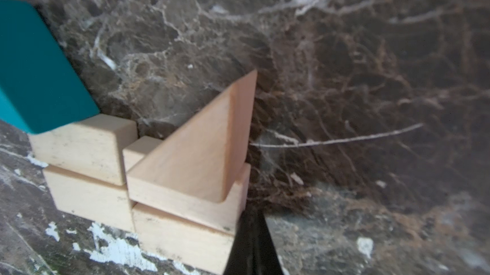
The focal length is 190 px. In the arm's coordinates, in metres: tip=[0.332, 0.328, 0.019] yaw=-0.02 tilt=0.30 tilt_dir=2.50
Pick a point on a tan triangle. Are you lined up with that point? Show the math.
Tan triangle: at (195, 164)
Where the gripper would land: (255, 210)
Offset right in the picture ≈ -0.013 m
Offset up in the picture ≈ 0.042 m
Picture right, in the arm's axes = (cos(yaw), sin(yaw)) = (cos(-0.02), sin(-0.02)) = (1.000, -0.020)
Picture up, in the arm's axes = (-sin(yaw), cos(yaw)) = (0.020, 1.000)
Move = offset right × picture right + offset up × picture up = -0.013 × (1.000, -0.020) + 0.042 × (0.020, 1.000) = (-0.012, 0.042) m
Goal = tip + move = (0.332, 0.328) + (-0.012, 0.042) = (0.320, 0.370) m
Length of the move = √((-0.012)² + 0.042²) = 0.044 m
Lined up (within 0.02 m)? 0.044 ≥ 0.02, so no
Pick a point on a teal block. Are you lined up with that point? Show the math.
Teal block: at (34, 92)
Where the gripper would land: (255, 210)
Offset right in the picture ≈ -0.093 m
Offset up in the picture ≈ 0.058 m
Picture right, in the arm's axes = (cos(yaw), sin(yaw)) = (cos(-0.02), sin(-0.02)) = (1.000, -0.020)
Picture up, in the arm's axes = (-sin(yaw), cos(yaw)) = (0.020, 1.000)
Move = offset right × picture right + offset up × picture up = -0.093 × (1.000, -0.020) + 0.058 × (0.020, 1.000) = (-0.092, 0.060) m
Goal = tip + move = (0.332, 0.328) + (-0.092, 0.060) = (0.240, 0.388) m
Length of the move = √((-0.092)² + 0.060²) = 0.110 m
Lined up (within 0.02 m)? 0.110 ≥ 0.02, so no
